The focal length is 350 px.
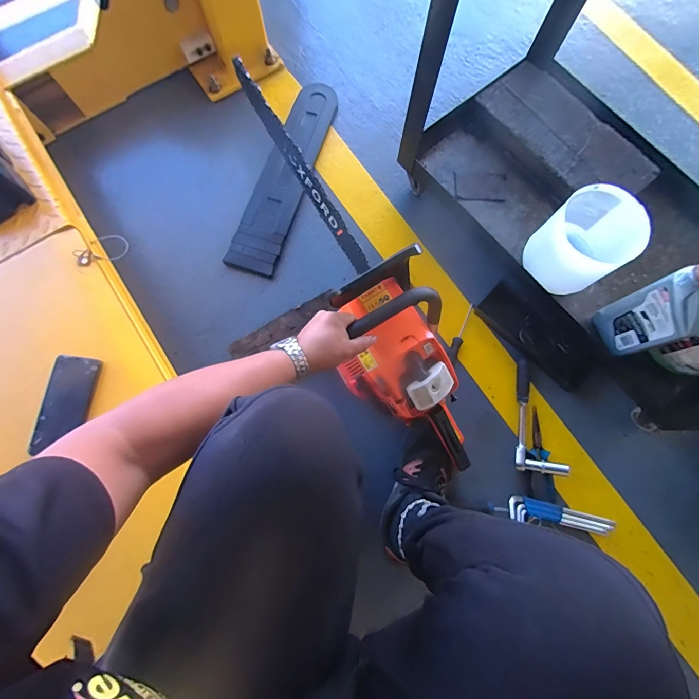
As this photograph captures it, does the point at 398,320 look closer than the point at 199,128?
Yes

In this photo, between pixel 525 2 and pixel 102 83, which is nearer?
pixel 102 83

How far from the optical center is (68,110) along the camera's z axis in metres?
0.895

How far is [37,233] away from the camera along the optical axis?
67.8 centimetres

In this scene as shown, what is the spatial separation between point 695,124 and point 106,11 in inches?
58.39

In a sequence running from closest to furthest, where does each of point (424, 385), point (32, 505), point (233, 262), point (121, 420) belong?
point (32, 505), point (121, 420), point (424, 385), point (233, 262)

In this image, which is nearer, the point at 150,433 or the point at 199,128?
the point at 150,433

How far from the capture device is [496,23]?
1.005 m

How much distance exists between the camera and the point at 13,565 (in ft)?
0.724

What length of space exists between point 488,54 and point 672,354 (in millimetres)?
919

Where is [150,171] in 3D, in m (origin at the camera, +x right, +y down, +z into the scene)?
(-0.518, -0.462, 0.921)

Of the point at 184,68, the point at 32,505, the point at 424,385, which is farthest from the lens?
the point at 184,68

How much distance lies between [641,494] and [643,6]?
4.378 feet

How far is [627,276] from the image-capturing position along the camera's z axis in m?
0.787

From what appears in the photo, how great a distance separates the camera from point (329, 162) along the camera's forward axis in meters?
0.913

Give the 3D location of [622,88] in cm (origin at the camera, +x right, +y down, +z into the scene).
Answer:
(74.2, -70.9, 96.4)

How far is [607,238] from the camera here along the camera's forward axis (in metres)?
0.715

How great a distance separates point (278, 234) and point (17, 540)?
759 millimetres

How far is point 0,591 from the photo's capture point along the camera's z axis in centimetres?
20.7

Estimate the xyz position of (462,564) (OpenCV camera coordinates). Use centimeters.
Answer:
(11.0, 20.9, 34.5)

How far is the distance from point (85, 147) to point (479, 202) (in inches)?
39.88

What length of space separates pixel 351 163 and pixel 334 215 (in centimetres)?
29.4

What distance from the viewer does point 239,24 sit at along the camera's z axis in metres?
0.870
